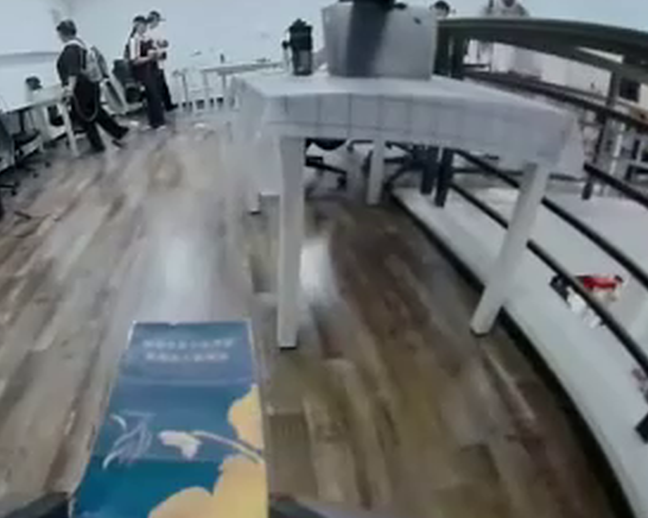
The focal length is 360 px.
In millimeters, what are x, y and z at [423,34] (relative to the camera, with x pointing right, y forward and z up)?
(355, 1148, 701)

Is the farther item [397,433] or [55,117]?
[55,117]

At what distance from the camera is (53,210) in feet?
6.651

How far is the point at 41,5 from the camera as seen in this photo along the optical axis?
3.558 meters

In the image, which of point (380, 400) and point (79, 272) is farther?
point (79, 272)

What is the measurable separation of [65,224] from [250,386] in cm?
231.6

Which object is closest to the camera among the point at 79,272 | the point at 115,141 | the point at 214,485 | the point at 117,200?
the point at 214,485

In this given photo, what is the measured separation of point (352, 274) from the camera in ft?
5.071

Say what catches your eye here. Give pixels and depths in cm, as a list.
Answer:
- blue box [174, 445]: 8.8 cm

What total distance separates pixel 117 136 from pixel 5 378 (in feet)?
11.472

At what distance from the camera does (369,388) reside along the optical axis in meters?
1.044

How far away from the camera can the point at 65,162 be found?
3.100m

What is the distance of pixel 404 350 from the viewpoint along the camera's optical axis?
1.199m

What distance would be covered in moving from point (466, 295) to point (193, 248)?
119.5cm

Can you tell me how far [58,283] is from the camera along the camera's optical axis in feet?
4.303

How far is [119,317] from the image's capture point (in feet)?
3.833

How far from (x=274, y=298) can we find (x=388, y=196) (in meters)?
1.231

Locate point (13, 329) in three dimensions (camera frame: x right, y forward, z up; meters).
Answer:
(-1.194, 1.024, -0.251)
